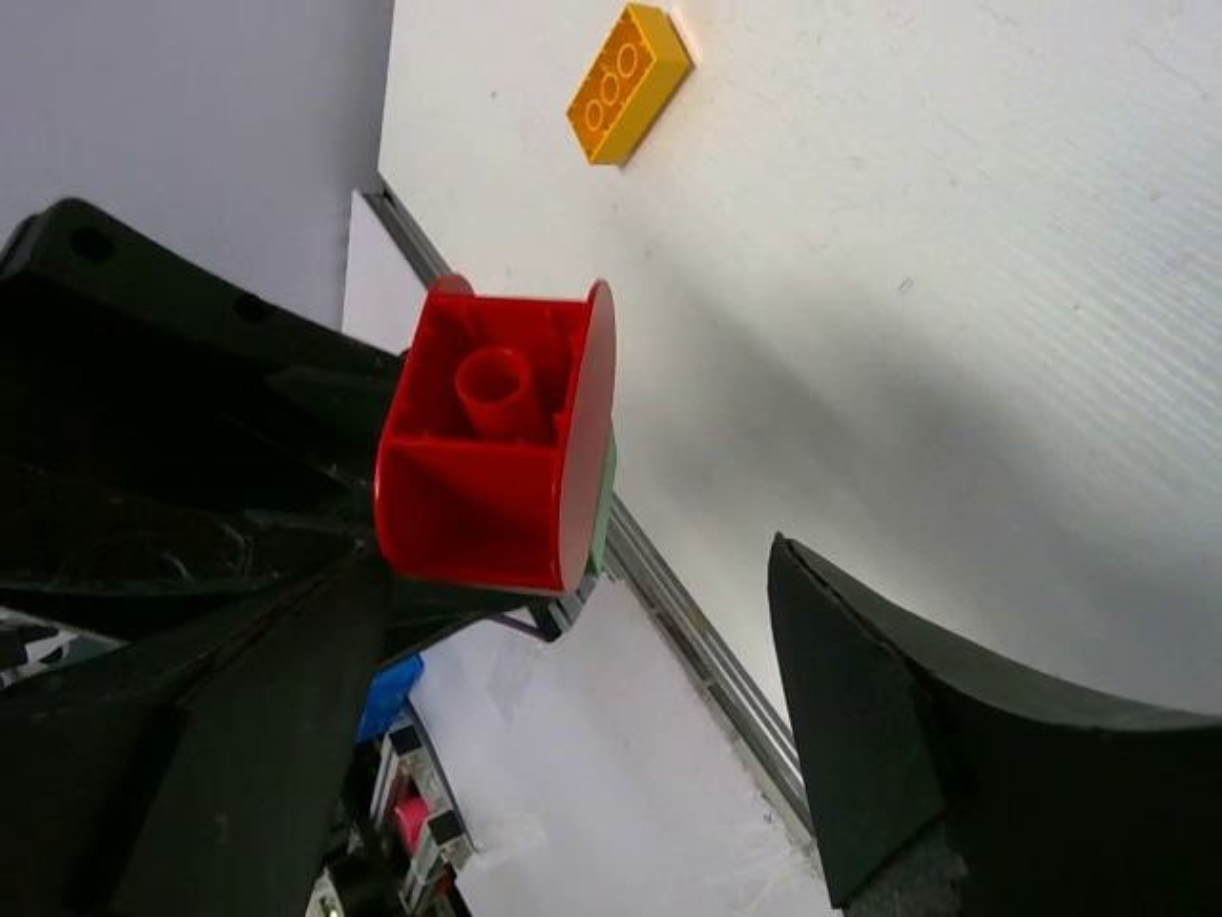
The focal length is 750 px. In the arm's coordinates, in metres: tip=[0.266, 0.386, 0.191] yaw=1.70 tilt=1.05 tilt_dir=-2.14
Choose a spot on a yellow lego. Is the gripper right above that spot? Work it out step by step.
Yellow lego: pixel (642, 65)
Spot straight below the gripper: (580, 552)
Gap right in the image ≈ -0.164 m (measured parallel to the ground, though from here the point appears right of the landing spot)
Gap up in the image ≈ 0.132 m
Image right, in the arm's axes = (cos(yaw), sin(yaw)) = (cos(1.70), sin(1.70)) = (-0.129, 0.992)
Image up, in the arm's axes = (-sin(yaw), cos(yaw)) = (-0.992, -0.129)
Move = gap right · image right + gap up · image up = -0.164 · (-0.129, 0.992) + 0.132 · (-0.992, -0.129) = (-0.110, -0.180) m
Goal = tip + move = (0.266, 0.386) + (-0.110, -0.180) = (0.156, 0.206) m
Distance to move = √((-0.110)² + (-0.180)²) = 0.211 m
Lined up (within 0.02 m)? 0.211 ≥ 0.02, so no
